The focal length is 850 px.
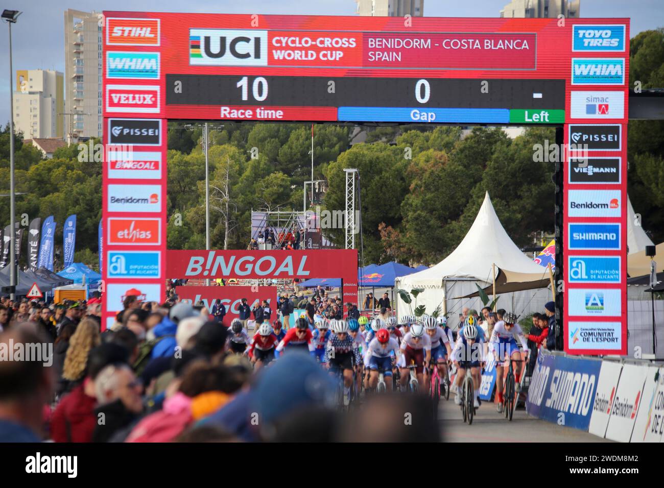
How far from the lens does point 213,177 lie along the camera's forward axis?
7912cm

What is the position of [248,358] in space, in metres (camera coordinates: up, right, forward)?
(-1.90, -1.39, 14.22)

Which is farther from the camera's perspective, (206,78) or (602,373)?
(206,78)

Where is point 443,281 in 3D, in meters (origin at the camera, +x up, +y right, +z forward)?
(-1.28, 3.85, 29.45)

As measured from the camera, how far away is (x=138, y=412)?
17.2 ft

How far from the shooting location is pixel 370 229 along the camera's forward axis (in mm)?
62406

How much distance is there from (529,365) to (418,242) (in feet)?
132

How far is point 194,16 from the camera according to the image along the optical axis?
14.6 m

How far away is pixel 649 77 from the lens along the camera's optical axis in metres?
42.8

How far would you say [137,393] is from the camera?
17.5ft

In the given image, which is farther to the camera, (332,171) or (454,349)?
(332,171)

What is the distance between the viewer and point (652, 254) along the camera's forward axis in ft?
61.1

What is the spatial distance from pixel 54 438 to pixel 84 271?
116 ft

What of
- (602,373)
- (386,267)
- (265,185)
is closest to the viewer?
(602,373)

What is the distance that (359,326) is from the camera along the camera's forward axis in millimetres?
14820

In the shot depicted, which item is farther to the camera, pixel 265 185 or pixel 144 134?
pixel 265 185

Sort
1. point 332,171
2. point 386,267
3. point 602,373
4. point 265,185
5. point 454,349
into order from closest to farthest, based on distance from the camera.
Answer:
point 602,373
point 454,349
point 386,267
point 332,171
point 265,185

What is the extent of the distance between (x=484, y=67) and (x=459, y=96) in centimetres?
67

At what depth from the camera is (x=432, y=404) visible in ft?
10.1

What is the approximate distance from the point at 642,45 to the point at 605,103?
106 ft

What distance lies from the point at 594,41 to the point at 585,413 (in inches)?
264

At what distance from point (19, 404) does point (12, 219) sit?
29309mm

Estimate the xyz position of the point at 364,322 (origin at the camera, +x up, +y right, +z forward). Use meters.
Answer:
(-1.79, 0.75, 19.36)
